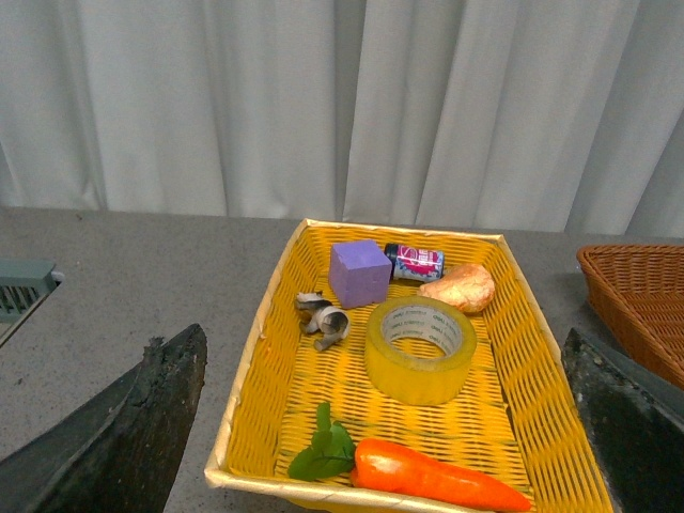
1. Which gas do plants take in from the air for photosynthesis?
Plants take in carbon dioxide for photosynthesis.
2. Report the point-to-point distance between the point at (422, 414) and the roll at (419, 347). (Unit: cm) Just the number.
9.0
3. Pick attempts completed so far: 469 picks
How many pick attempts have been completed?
So far, 469 picks have been completed.
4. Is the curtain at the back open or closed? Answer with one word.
Closed
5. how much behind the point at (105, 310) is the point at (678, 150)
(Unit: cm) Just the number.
15.8
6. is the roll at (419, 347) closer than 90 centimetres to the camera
yes
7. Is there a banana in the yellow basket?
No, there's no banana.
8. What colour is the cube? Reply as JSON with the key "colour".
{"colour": "purple"}
